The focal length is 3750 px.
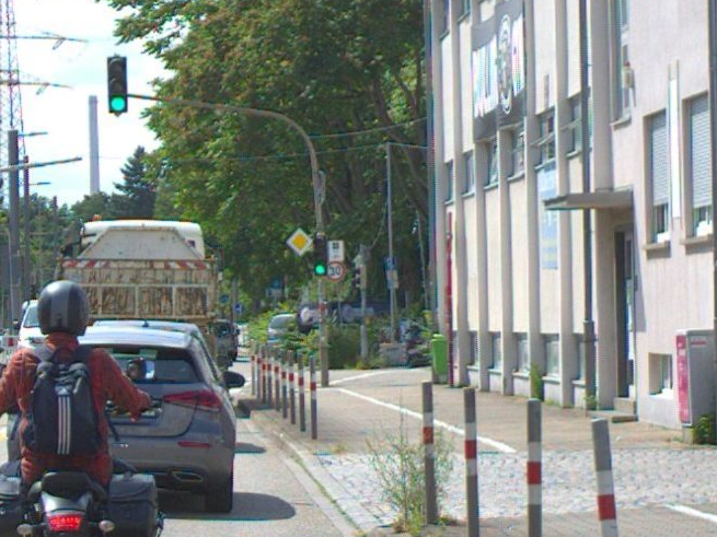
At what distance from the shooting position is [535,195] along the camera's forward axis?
60.3 m

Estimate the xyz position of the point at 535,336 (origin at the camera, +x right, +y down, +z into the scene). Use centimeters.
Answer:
(284, 108, 6027)

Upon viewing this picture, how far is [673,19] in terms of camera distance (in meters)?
44.2

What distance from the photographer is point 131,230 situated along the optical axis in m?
64.0

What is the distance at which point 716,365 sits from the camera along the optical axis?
38.4m

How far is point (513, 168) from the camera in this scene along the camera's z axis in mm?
64616

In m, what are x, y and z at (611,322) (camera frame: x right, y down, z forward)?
(3.44, 0.73, 51.57)

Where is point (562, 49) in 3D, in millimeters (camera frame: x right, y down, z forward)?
(3009, -3232, 56019)

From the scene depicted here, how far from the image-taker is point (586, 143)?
5502 centimetres

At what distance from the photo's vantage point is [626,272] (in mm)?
47607

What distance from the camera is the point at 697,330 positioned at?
139 ft

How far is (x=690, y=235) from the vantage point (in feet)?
144
